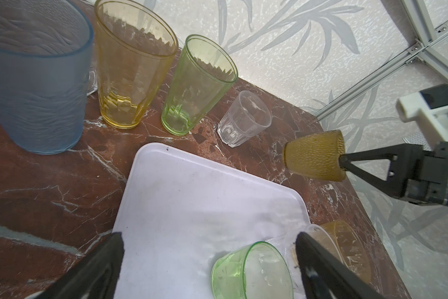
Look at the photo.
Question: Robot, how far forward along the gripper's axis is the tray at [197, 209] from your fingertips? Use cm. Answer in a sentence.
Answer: The remaining forward travel before the fingers are even with the tray is 13.3 cm.

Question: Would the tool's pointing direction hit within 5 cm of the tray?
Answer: No

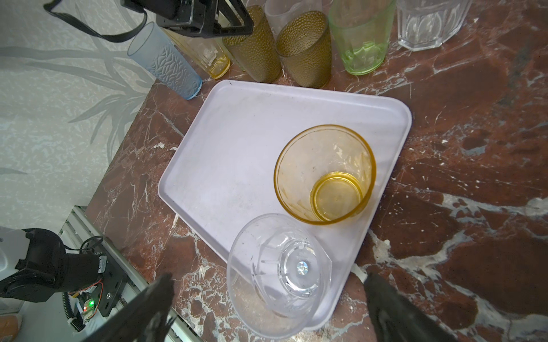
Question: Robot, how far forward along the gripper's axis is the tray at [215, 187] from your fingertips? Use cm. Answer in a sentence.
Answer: The remaining forward travel before the fingers are even with the tray is 23.0 cm.

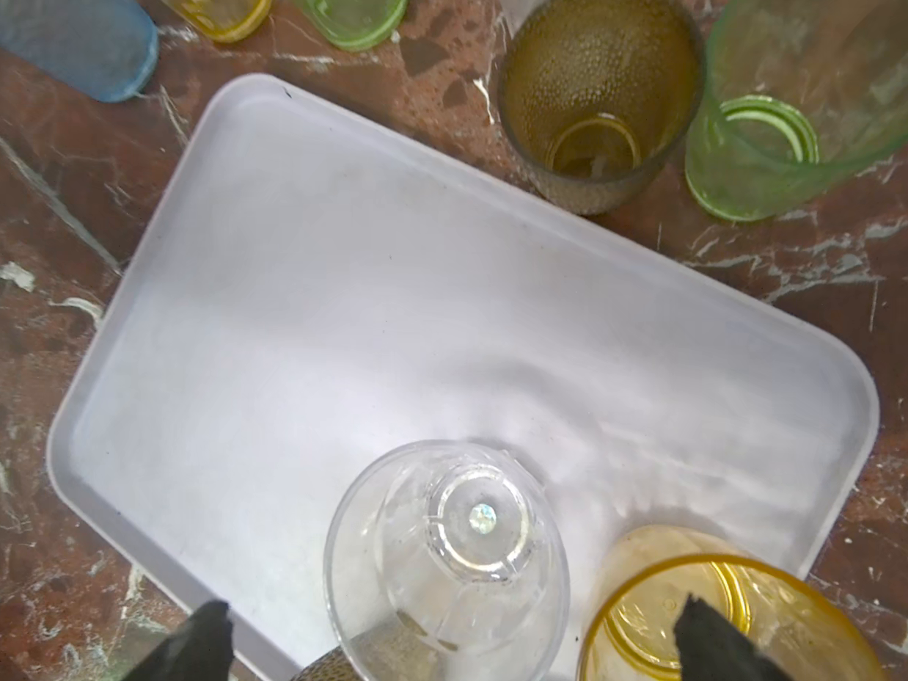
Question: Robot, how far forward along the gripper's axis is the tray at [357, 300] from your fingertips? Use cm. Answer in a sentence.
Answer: The remaining forward travel before the fingers are even with the tray is 19.8 cm.

